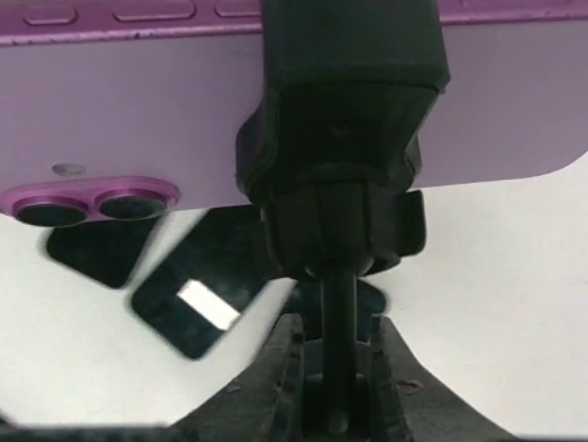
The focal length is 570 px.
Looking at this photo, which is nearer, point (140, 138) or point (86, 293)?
point (140, 138)

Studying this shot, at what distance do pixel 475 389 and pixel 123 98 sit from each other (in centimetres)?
39.2

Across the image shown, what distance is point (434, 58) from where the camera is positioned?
0.083 meters

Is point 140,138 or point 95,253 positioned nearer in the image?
point 140,138

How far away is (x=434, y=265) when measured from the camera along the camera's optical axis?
437 millimetres

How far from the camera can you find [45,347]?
42.4 centimetres

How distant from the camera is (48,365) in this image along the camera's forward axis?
0.422 meters

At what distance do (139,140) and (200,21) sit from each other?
0.034m

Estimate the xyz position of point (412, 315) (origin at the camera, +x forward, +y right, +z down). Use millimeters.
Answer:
(431, 92, 73)

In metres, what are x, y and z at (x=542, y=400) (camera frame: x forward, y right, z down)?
(0.423, 0.195, 0.140)

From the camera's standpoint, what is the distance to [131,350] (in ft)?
1.393

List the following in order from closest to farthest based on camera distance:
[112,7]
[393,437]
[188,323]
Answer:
[393,437] → [112,7] → [188,323]

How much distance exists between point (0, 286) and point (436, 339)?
32.4 centimetres

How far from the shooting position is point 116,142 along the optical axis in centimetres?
11.8

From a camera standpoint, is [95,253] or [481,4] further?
[95,253]

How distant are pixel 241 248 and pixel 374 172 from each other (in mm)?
334

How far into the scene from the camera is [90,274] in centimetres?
42.7

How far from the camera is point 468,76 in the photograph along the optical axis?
10.9 centimetres

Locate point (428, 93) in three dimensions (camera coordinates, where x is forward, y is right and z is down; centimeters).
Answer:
(8.6, 2.1, -1.9)

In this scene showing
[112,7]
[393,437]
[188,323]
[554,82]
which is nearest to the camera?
[393,437]

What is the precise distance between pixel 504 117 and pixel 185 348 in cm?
34.1

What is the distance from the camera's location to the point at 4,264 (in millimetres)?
432
